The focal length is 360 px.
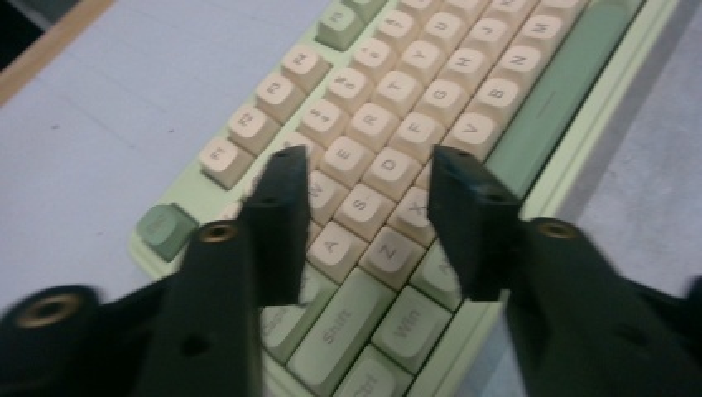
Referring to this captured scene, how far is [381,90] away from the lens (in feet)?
0.499

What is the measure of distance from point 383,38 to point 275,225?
0.397 ft

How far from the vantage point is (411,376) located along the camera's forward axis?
112mm

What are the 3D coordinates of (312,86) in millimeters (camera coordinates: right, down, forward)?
(-18, -52, 165)

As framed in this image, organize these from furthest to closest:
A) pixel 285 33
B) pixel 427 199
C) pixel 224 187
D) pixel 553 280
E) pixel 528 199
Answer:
1. pixel 285 33
2. pixel 224 187
3. pixel 528 199
4. pixel 427 199
5. pixel 553 280

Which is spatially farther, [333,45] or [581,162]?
[333,45]

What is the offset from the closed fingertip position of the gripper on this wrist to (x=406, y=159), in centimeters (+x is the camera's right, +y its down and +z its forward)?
(1.6, -1.0, 2.9)

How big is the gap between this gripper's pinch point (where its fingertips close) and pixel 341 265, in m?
0.035

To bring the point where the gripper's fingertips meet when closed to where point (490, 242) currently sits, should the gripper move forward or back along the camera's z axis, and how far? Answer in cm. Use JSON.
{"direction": "back", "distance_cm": 3.1}

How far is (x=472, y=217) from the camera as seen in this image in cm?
7.9

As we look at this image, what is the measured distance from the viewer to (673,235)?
130 mm

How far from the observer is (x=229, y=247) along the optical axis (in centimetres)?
7.2

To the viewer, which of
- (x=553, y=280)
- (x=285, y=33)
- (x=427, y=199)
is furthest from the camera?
(x=285, y=33)

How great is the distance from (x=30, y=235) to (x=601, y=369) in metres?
0.280

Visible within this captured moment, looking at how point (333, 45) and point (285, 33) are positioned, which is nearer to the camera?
point (333, 45)

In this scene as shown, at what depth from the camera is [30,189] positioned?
23.2 centimetres

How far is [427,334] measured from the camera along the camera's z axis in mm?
111

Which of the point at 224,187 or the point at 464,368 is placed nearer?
the point at 464,368

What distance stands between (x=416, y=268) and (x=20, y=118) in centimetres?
32.1

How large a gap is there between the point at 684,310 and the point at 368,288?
79 mm

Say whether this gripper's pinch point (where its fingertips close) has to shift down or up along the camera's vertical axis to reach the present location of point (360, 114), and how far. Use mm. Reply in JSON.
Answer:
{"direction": "up", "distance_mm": 30}

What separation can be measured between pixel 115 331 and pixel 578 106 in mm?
164

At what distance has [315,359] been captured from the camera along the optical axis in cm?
11.4

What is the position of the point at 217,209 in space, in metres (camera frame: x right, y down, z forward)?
(-0.057, 0.004, 0.152)

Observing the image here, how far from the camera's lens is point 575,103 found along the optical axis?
135 mm

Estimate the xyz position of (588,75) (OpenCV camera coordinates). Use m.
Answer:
(0.090, -0.047, 0.135)

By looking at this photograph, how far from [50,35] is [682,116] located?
495 millimetres
